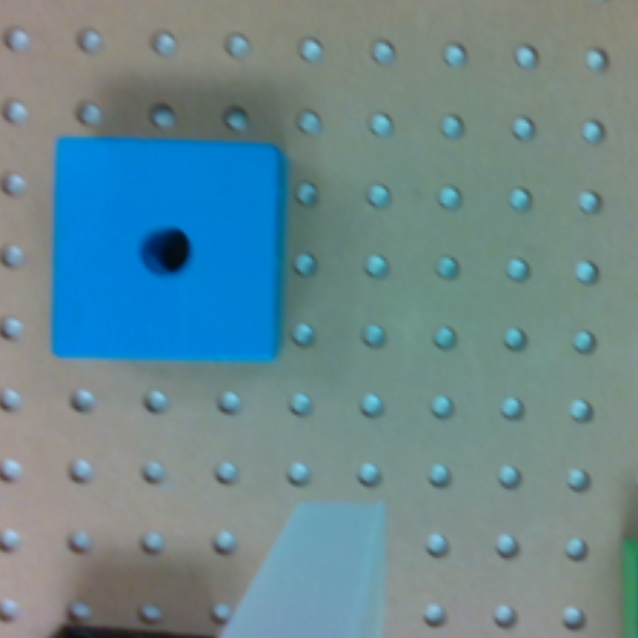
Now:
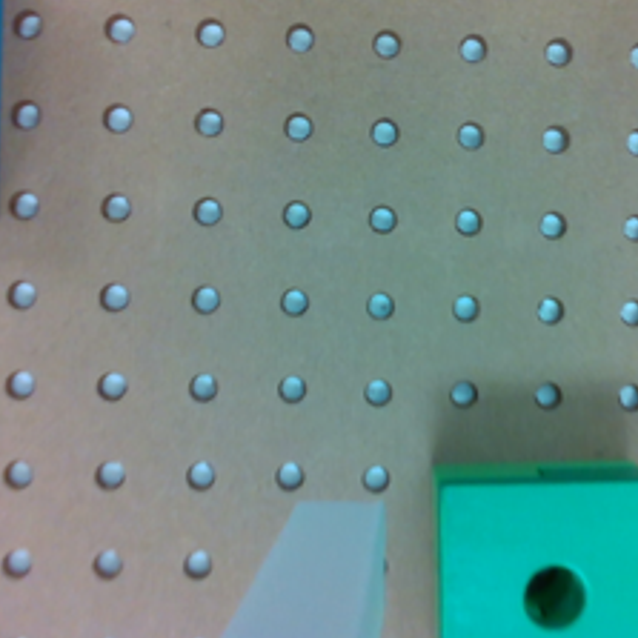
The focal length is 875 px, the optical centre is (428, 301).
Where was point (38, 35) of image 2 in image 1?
[315, 202]
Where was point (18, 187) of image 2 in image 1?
[298, 321]
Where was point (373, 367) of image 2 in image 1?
[574, 460]
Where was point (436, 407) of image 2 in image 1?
[625, 492]
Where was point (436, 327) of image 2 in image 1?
[626, 429]
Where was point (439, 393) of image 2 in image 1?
[628, 481]
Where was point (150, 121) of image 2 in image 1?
[401, 268]
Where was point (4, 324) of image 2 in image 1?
[287, 428]
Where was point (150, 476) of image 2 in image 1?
[400, 546]
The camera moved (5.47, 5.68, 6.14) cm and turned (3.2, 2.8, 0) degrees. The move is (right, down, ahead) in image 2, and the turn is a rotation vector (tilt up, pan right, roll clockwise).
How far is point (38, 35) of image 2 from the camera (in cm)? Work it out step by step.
In image 1: (315, 202)
Lens distortion: small
Corrected for the turn = (315, 202) rotated by (-3.2, -2.8, 0) degrees = (272, 251)
Parallax in x = 272 - 38 = 234 px
Pixels from centre = 272 - 428 = -156 px
Depth = (focal length · move right - pixels from centre · move ahead) / parallax = (875 · 5.47 - (-156) · 6.14) / 234 = (4786.25 - (-957.84)) / 234 = 5744.09 / 234 = 24.5 cm
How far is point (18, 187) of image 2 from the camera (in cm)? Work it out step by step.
In image 1: (298, 321)
Lens distortion: small
Corrected for the turn = (298, 321) rotated by (-3.2, -2.8, 0) degrees = (253, 370)
Parallax in x = 253 - 18 = 235 px
Pixels from centre = 253 - 428 = -175 px
Depth = (focal length · move right - pixels from centre · move ahead) / parallax = (875 · 5.47 - (-175) · 6.14) / 235 = (4786.25 - (-1074.5)) / 235 = 5860.75 / 235 = 24.9 cm
